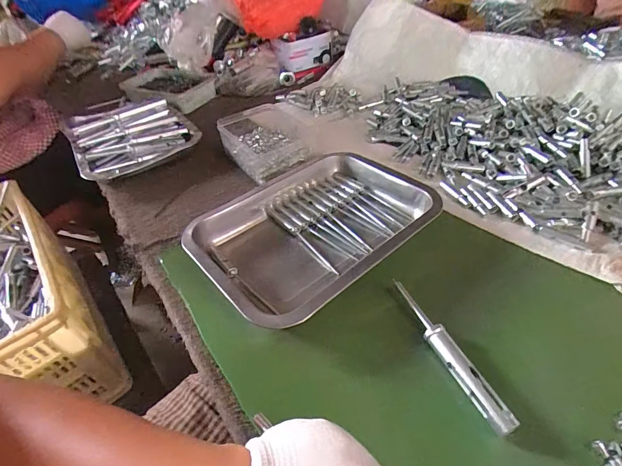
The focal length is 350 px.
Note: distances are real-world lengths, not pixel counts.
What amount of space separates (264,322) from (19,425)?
0.550ft

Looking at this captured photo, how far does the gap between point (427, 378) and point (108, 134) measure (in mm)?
565

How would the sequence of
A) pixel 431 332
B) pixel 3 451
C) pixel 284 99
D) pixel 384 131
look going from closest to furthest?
pixel 3 451 → pixel 431 332 → pixel 384 131 → pixel 284 99

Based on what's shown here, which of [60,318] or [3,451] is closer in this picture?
[3,451]

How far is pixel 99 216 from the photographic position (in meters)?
1.062

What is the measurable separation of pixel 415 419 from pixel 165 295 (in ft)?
0.874

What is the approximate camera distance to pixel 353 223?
434mm

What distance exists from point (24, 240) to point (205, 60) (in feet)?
1.788

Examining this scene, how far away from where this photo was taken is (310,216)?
426 millimetres

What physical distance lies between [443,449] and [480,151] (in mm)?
378

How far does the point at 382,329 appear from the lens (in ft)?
1.053

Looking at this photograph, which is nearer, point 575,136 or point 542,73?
point 575,136

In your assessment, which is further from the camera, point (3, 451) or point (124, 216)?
point (124, 216)

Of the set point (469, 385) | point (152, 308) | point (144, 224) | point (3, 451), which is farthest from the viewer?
point (152, 308)

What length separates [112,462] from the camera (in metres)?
0.206

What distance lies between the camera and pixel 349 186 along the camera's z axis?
46.8 cm

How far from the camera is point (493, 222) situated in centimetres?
40.7

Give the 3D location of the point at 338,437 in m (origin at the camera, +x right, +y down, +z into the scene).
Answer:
(0.015, 0.113, 0.195)

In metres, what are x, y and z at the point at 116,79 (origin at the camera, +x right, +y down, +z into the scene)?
(-0.469, -0.372, 0.848)

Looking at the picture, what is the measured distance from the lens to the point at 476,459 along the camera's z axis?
24.2 cm

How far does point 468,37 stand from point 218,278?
66.4 centimetres

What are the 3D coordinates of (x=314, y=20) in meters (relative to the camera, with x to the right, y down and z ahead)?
(0.008, -0.464, 0.767)

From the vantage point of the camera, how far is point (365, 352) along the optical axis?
0.306 m
